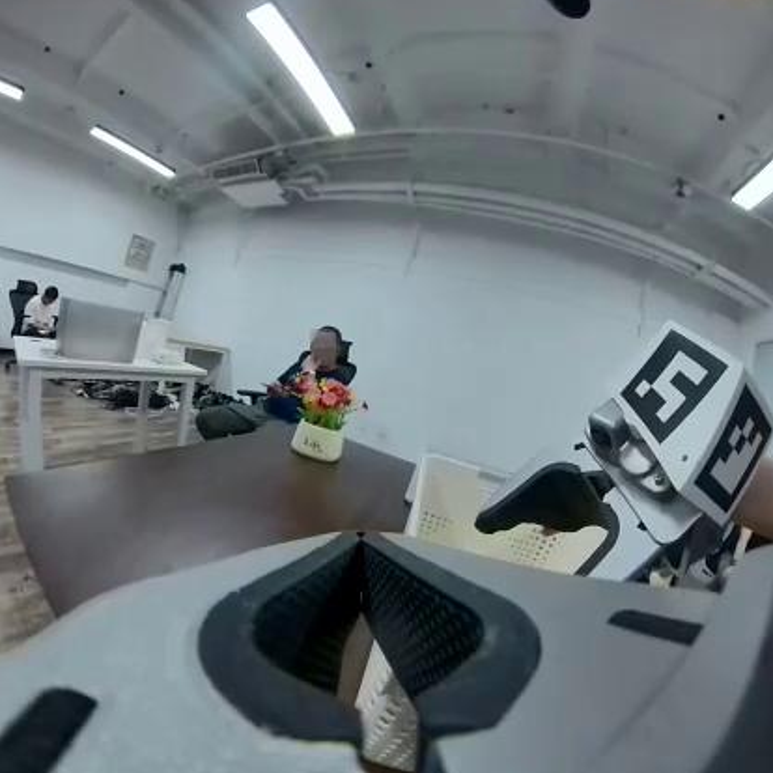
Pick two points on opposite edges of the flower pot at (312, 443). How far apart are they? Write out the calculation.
True span ≈ 11.5 cm
Edges: (293, 434), (340, 449)
Span in the image = √((340 - 293)² + (449 - 434)²) = 49 px
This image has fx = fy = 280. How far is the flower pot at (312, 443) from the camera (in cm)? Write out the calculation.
Distance = focal length × true span / span in the image = 280 × 11.5 / 49 = 65.7 cm
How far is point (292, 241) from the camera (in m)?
3.427
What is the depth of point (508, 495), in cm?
20.2
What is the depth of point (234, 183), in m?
2.927
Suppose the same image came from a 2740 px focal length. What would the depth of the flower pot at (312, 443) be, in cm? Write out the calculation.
Distance = focal length × true span / span in the image = 2740 × 11.5 / 49 = 643.1 cm
